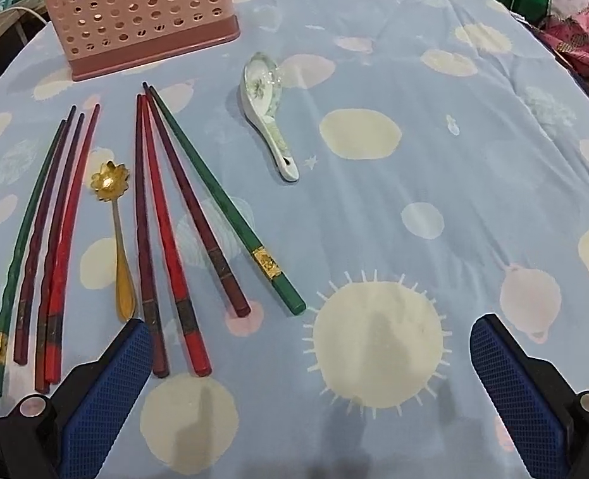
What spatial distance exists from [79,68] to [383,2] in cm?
33.9

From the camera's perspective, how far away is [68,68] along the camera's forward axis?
360mm

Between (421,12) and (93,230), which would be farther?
(421,12)

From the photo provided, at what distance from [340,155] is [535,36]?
0.29 m

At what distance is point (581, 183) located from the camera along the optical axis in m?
0.20

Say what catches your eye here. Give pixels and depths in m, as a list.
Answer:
- white spoon (271, 118): 0.264 m

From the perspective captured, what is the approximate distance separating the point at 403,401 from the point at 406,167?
13.5 cm

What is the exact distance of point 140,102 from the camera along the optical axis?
29.5 cm

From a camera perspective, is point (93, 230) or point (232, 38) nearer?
point (93, 230)

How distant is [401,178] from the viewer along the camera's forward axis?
0.22 metres

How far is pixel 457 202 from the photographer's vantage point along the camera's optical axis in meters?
0.21

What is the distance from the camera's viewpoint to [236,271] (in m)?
0.20

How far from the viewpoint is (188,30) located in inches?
13.25

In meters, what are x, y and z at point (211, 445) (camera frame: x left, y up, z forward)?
(0.037, -0.090, 0.152)

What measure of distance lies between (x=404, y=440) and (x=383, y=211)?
0.391ft

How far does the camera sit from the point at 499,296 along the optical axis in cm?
17.6

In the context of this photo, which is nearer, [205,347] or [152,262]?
[205,347]

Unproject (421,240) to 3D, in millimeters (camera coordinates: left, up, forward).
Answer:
(-66, -1, 198)
